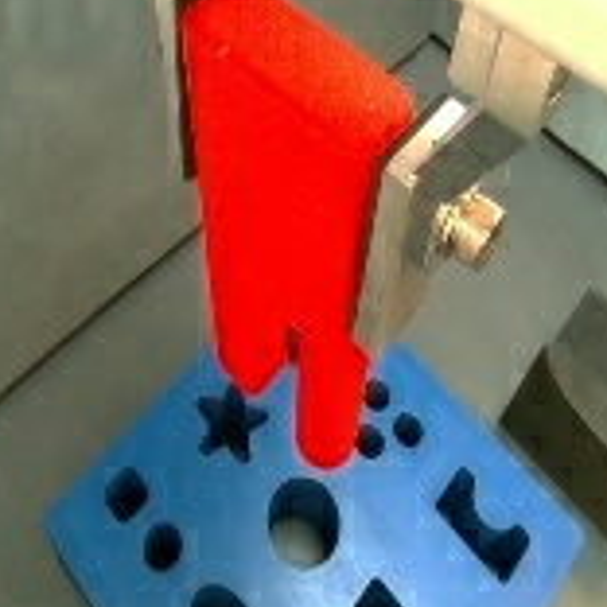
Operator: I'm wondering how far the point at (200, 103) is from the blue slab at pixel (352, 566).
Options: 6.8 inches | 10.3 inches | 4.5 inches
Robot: 10.3 inches
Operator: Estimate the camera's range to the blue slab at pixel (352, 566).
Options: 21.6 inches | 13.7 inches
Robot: 13.7 inches
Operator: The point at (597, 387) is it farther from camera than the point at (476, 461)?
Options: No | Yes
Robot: Yes
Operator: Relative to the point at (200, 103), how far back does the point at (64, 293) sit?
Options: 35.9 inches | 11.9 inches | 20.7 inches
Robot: 11.9 inches
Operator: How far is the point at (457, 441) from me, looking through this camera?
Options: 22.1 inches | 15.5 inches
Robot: 15.5 inches
